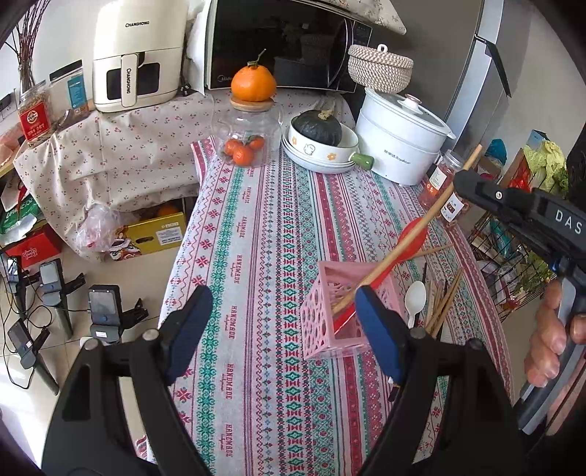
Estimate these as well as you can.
3D dist the patterned tablecloth at 264,227 to the white cooker at 399,146 (metres) = 0.33
nearest pick (the squash at 316,127, the white spoon at 415,297) = white spoon
estimated depth of the white cooker at 399,146 (metres) = 0.41
the pink lattice basket at 322,314 z distance from camera (metres) = 0.17
camera range to the patterned tablecloth at 264,227 (metres) = 0.34
the spot at 129,278 depth (from camera) (metres) = 0.54
